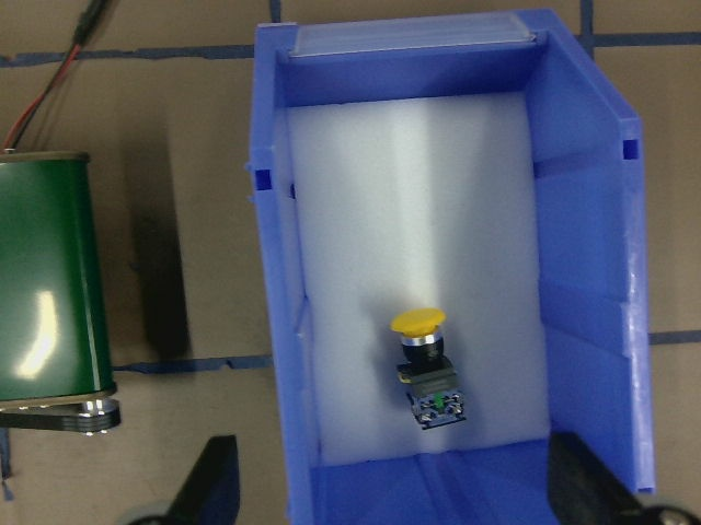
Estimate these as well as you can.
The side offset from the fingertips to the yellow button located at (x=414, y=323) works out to 31 millimeters to the right.
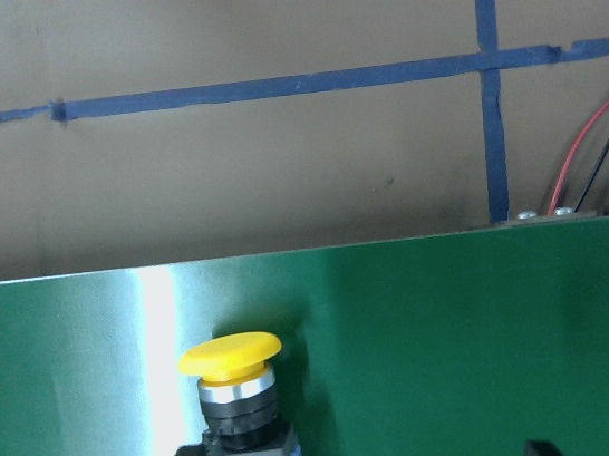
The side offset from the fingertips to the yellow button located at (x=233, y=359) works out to 45 millimeters to the left.
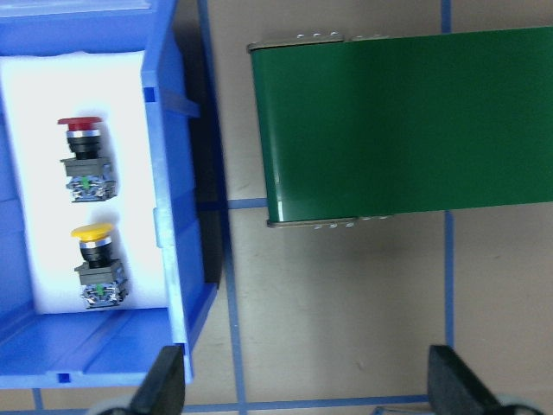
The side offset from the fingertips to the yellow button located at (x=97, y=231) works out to 186 millimeters to the left.
